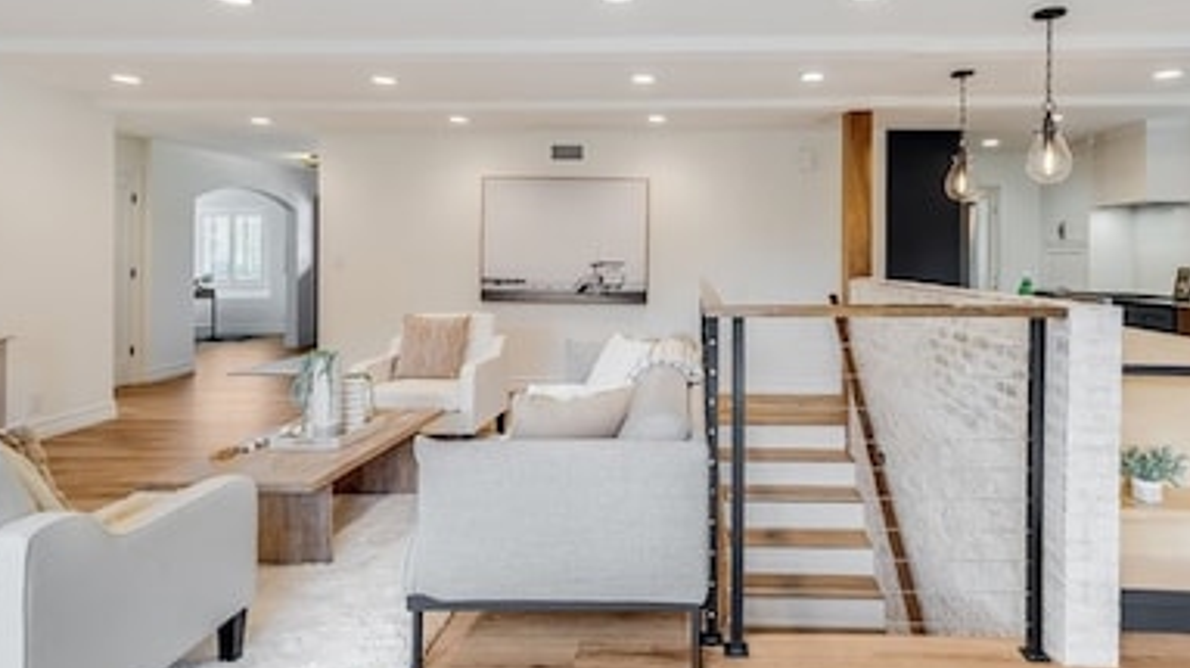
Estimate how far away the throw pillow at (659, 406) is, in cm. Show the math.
Edge pixels: (655, 362), (655, 440)
True span ≈ 27.0 cm
Apparent span = 440 − 362 = 78 px
Focal length ≈ 770 px
Depth = focal length × true span ÷ apparent span = 770 × 27.0 ÷ 78 = 266.5 cm
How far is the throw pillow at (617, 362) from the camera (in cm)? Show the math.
Edge pixels: (584, 382), (650, 346)
True span ≈ 40.4 cm
Apparent span = √((650 − 584)² + (382 − 346)²) = 75 px
Depth = focal length × true span ÷ apparent span = 770 × 40.4 ÷ 75 = 414.8 cm
